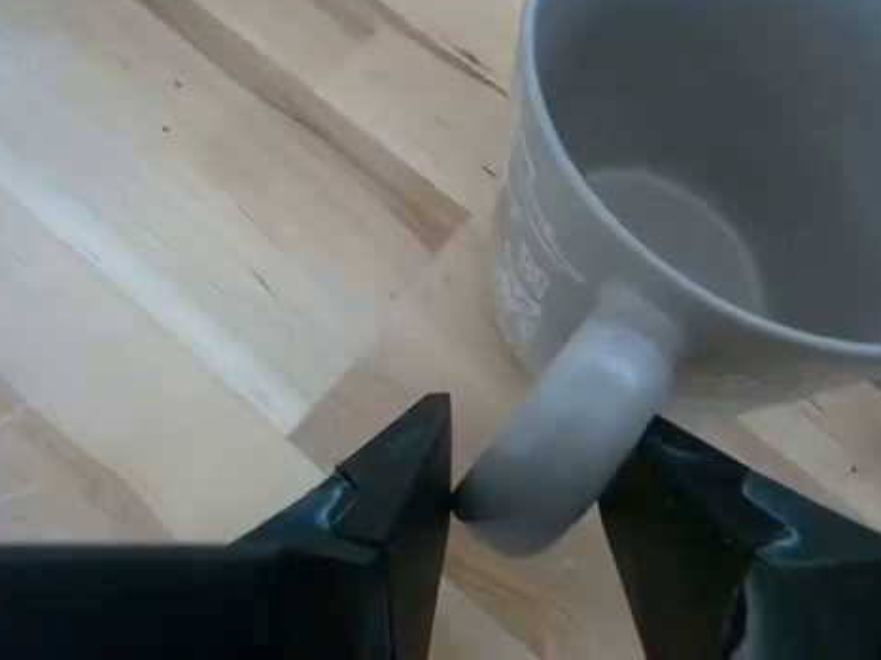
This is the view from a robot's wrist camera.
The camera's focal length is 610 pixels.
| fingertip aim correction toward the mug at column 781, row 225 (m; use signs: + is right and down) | (+0.078, -0.019) |
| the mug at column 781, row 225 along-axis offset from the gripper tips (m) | 0.070 |
